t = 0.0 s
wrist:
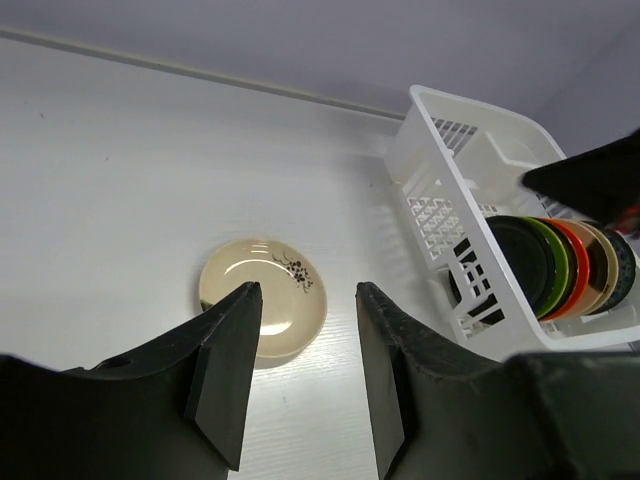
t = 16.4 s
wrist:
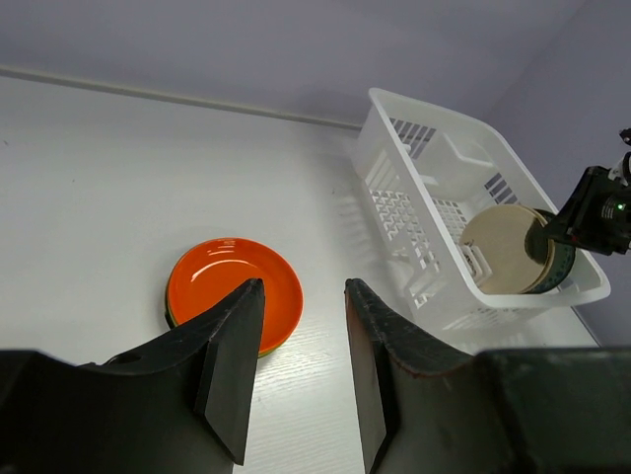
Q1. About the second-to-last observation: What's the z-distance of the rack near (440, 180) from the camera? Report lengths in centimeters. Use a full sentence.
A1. In camera coordinates, the rack near (440, 180) has a depth of 51.9 cm.

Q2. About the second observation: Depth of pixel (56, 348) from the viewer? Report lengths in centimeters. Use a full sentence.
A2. Relative to the camera, pixel (56, 348) sits at a depth of 36.1 cm.

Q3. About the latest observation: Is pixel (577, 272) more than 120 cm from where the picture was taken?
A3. Nope

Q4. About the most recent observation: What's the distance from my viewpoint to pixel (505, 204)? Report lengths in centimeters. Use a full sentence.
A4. The depth of pixel (505, 204) is 62.1 cm.

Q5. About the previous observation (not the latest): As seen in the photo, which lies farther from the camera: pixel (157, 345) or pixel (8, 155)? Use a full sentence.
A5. Between pixel (157, 345) and pixel (8, 155), the more distant from the lens is pixel (8, 155).

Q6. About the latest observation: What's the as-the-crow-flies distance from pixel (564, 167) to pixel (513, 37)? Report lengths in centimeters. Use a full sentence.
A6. A straight line from pixel (564, 167) to pixel (513, 37) would be 29.5 cm long.

